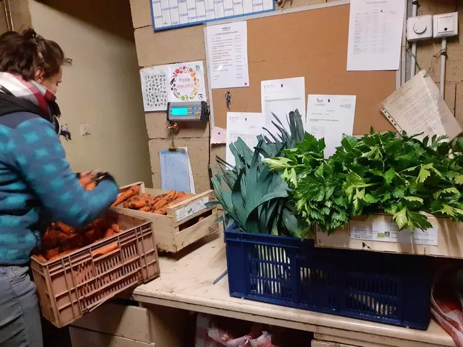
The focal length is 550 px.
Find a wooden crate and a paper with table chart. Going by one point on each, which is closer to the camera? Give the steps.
Wooden crate: at (177, 219), depth ≈ 200.6 cm
Paper with table chart: at (227, 55), depth ≈ 229.3 cm
Depths: 200.6 < 229.3
Answer: wooden crate
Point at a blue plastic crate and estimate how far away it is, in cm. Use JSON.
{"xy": [329, 279], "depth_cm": 161.3}
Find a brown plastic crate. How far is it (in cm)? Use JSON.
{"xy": [97, 271], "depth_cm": 177.3}
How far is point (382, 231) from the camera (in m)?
1.466
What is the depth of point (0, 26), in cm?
264.3
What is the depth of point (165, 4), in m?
2.363
